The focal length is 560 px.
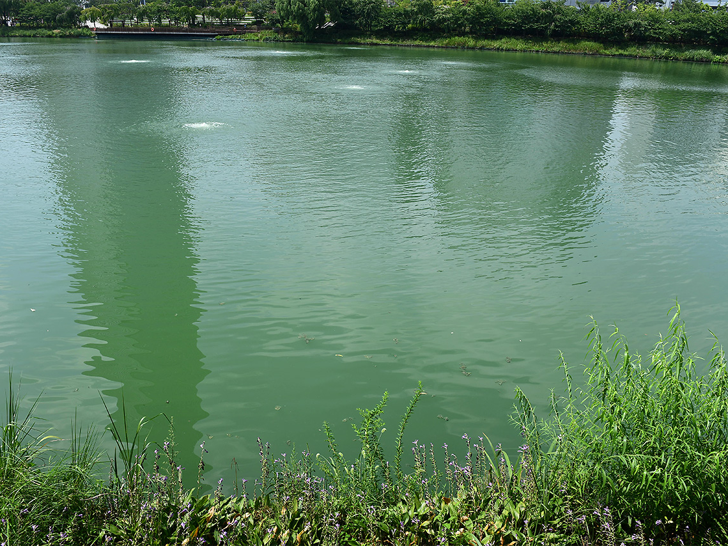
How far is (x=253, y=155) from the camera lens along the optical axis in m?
12.5

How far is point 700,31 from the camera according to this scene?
44676mm

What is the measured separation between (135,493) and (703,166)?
13.9 m

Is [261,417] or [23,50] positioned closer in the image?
[261,417]

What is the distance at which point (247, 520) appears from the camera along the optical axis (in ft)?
10.1

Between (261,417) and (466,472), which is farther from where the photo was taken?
(261,417)

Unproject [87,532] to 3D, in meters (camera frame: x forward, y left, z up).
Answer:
(2.92, 1.45, -1.36)

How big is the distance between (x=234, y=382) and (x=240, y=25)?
6615 cm

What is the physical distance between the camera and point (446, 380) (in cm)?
521

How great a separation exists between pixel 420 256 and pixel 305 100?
46.4 ft

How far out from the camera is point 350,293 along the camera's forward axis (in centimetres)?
676

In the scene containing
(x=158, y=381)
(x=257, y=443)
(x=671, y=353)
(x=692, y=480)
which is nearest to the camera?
(x=692, y=480)

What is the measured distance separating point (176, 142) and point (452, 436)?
11.3m

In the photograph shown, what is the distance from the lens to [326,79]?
1042 inches

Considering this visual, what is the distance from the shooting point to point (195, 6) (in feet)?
217

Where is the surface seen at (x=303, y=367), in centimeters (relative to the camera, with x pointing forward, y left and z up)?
(533, 58, -90)

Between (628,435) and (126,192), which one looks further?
(126,192)

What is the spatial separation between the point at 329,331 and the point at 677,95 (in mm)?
24028

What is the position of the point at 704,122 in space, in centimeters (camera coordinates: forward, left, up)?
(1817, -1104, 488)

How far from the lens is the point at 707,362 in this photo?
5.40m

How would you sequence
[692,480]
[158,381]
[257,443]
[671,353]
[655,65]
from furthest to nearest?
[655,65], [158,381], [257,443], [671,353], [692,480]

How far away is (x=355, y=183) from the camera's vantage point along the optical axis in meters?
10.8

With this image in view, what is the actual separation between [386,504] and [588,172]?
10587mm
